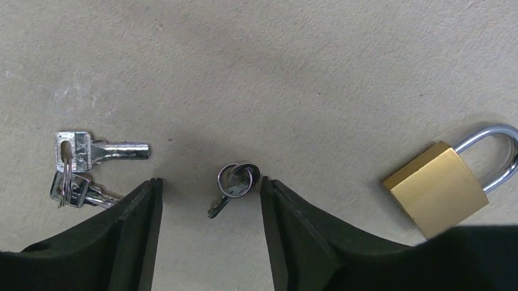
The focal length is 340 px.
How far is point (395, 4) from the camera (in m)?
0.129
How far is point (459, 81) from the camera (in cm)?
13.8
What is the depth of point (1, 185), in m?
0.155
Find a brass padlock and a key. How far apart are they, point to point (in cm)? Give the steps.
Brass padlock: at (435, 187), depth ≈ 14.1 cm
Key: at (92, 152), depth ≈ 14.7 cm
Gap across the image ≈ 14.8 cm
Depth gap = 14.7 - 14.1 = 0.6 cm
Straight-line distance = √(gap across the image² + depth gap²) = √(14.8² + 0.6²) = 14.8 cm
